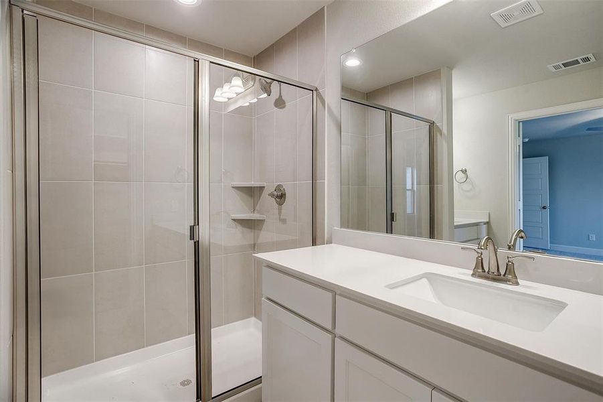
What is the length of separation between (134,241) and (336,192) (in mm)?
1176

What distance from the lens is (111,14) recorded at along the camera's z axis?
1875 millimetres

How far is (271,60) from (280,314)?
1.93 metres

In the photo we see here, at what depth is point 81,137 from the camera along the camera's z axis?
136cm

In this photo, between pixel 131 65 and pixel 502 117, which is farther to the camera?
pixel 131 65

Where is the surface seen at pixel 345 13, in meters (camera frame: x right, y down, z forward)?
(0.26, -1.10, 1.71)

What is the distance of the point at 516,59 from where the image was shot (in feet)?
3.53

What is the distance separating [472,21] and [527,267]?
98 centimetres

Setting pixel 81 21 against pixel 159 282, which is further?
pixel 159 282

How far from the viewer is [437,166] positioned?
131cm

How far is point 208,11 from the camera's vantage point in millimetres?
1834

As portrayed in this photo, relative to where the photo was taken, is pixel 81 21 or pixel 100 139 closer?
pixel 81 21

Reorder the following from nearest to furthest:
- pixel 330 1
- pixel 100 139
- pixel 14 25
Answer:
pixel 14 25 → pixel 100 139 → pixel 330 1

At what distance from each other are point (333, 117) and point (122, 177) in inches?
48.4

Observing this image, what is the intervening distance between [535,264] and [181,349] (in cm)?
166

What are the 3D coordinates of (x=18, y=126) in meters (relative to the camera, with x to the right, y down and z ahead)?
(-1.04, -0.27, 1.07)

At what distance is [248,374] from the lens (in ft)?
5.40

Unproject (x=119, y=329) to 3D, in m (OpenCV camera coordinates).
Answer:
(-0.99, 0.70, 1.58)

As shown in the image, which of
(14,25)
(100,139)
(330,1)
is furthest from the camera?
(330,1)

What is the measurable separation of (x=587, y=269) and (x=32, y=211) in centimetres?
195

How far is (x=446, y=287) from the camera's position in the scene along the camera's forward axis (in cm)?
108

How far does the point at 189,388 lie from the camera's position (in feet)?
4.88

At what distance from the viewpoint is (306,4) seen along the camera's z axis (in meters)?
1.79
